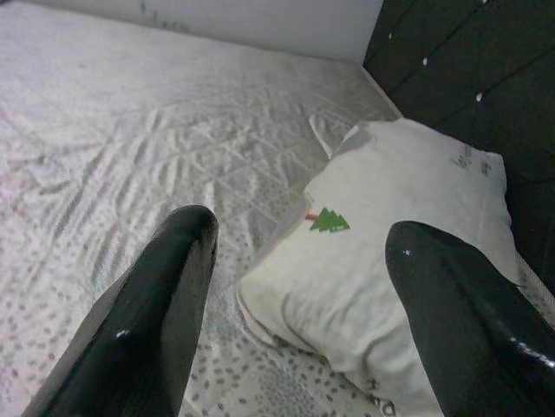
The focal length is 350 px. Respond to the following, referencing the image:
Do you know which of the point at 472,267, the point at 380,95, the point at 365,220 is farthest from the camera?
the point at 380,95

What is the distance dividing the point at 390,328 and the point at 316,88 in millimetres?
884

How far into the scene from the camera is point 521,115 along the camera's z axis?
2.220ft

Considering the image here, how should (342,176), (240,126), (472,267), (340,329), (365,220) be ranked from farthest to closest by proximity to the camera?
(240,126) > (342,176) > (365,220) > (340,329) > (472,267)

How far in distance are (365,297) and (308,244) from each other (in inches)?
3.34

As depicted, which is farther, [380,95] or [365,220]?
[380,95]

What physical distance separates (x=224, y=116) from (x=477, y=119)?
0.57 meters

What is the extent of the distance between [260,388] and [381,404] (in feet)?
0.44

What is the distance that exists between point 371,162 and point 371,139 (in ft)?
0.28

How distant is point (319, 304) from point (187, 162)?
16.17 inches

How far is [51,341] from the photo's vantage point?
374 millimetres

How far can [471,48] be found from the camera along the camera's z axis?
811mm

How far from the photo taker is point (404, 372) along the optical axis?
33.2 cm

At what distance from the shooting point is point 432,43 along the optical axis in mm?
943

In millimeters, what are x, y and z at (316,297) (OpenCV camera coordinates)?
(36, 91, 364)

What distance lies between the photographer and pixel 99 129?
686 millimetres

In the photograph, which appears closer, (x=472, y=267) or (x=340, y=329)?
(x=472, y=267)

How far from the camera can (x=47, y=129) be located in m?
0.65

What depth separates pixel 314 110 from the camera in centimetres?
95.5

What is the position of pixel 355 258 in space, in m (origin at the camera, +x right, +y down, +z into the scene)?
(0.078, 0.053, 0.375)

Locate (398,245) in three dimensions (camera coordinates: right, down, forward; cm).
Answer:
(3.3, 1.0, 9.9)

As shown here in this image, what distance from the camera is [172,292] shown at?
0.07 m

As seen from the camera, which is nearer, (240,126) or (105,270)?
(105,270)
